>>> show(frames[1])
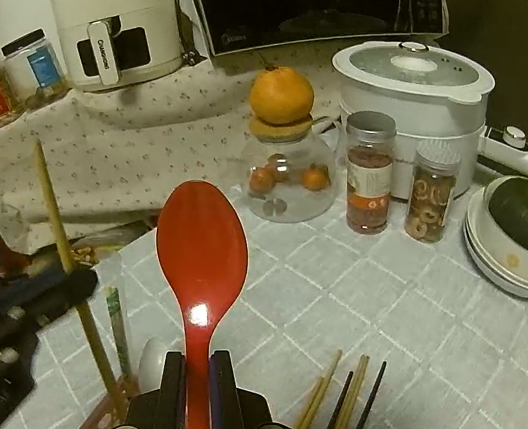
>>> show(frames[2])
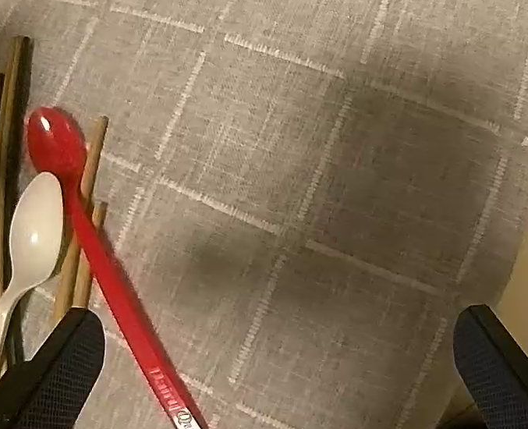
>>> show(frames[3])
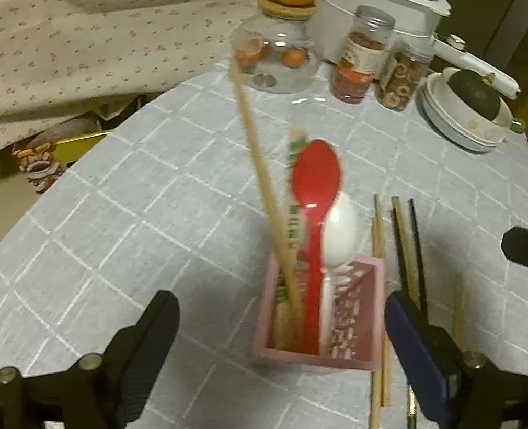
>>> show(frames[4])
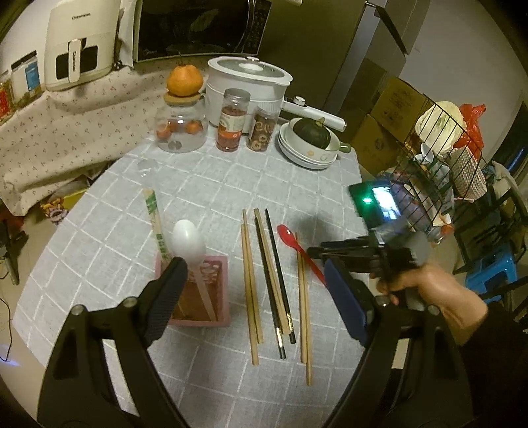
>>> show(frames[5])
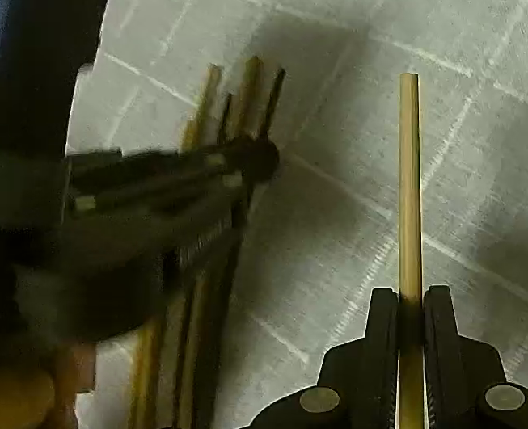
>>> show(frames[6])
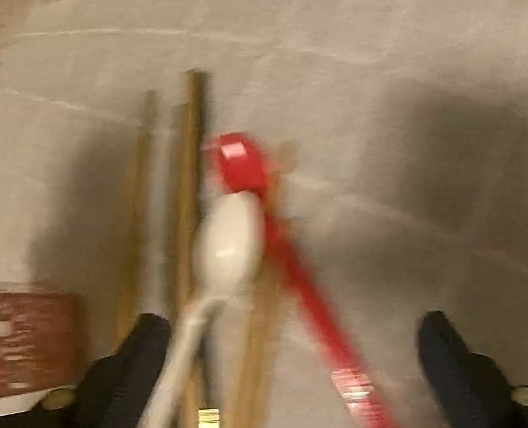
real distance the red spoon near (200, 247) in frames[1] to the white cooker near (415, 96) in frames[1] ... 38cm
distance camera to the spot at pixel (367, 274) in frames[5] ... 21cm
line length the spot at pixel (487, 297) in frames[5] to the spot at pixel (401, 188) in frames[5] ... 8cm
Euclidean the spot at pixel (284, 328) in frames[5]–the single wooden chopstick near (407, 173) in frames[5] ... 12cm
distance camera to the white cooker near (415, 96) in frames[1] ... 41cm
